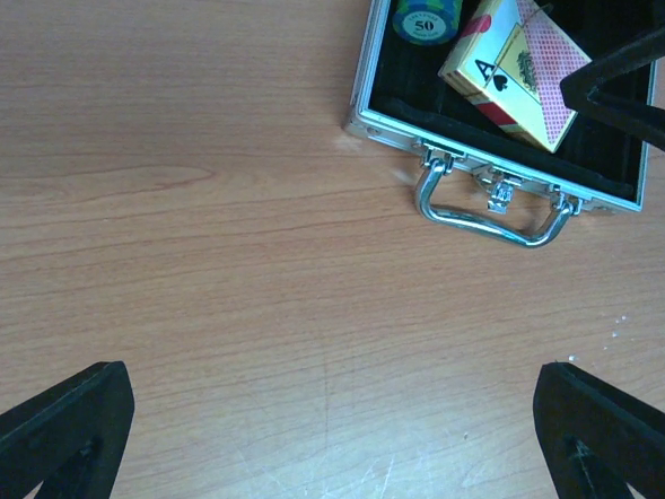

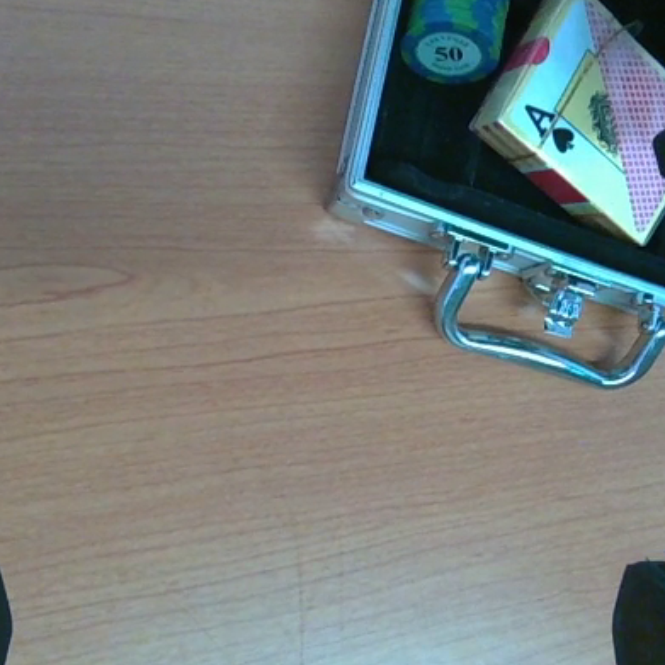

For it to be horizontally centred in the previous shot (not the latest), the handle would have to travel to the left.
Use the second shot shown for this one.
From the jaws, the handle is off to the right as seen in the photo.
